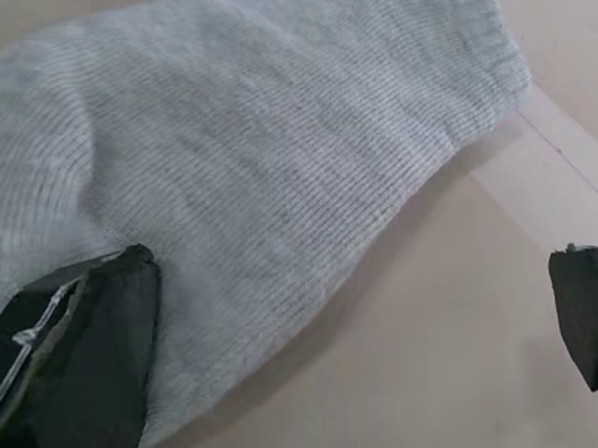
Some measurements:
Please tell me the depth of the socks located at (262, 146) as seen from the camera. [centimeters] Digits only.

11

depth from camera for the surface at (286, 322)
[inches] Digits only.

4

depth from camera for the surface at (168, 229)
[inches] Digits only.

4

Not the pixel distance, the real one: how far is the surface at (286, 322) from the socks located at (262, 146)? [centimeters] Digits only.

3

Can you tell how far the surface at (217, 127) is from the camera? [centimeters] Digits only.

11

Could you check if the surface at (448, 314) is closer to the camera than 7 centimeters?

No.

